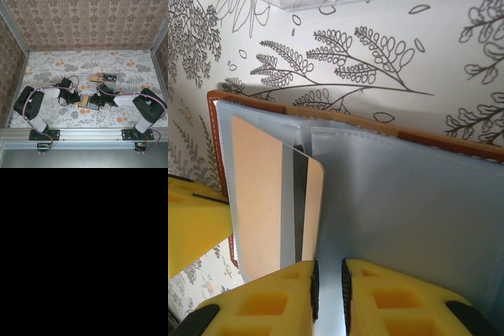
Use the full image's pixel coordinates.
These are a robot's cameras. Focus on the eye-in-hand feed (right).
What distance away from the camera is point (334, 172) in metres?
0.085

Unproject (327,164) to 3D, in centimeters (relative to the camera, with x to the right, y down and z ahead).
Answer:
(-0.3, -0.1, 8.6)

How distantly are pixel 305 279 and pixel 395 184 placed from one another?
3.6cm

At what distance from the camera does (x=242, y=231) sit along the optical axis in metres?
0.136

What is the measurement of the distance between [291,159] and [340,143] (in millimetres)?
21

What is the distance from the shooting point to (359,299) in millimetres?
65

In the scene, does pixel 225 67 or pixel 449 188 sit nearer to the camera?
pixel 449 188

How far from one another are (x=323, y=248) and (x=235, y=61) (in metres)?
0.087

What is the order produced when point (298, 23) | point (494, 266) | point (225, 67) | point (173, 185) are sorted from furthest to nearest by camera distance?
point (173, 185) > point (225, 67) > point (298, 23) > point (494, 266)

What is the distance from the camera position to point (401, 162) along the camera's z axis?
7.0 centimetres

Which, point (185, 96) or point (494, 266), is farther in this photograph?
point (185, 96)

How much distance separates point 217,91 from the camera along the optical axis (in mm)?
131

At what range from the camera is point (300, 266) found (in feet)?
0.274

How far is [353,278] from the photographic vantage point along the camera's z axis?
0.075 m

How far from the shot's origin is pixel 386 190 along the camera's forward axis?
0.247 feet

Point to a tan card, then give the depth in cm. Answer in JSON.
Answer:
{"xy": [266, 203], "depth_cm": 11.3}

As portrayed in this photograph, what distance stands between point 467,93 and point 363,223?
0.147 ft

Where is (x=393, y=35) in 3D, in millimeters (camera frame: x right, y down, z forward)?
(15, -34, 70)
